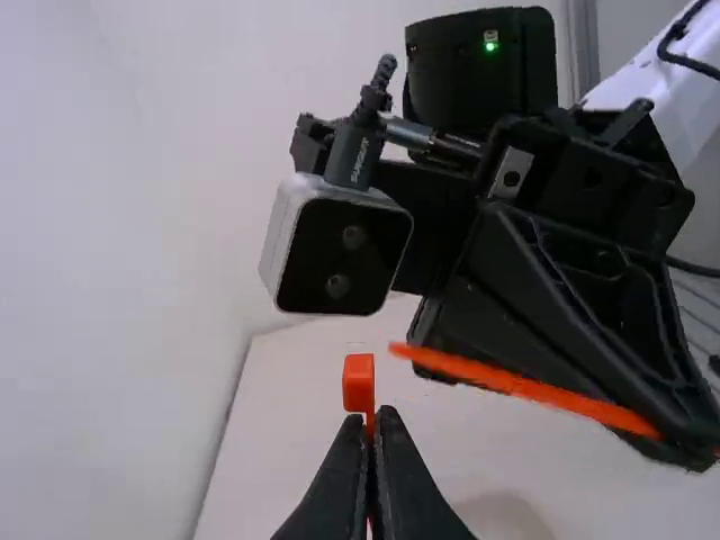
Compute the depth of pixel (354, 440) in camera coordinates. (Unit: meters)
0.076
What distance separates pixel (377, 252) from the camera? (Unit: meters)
0.146
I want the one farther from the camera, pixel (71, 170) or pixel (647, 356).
pixel (71, 170)
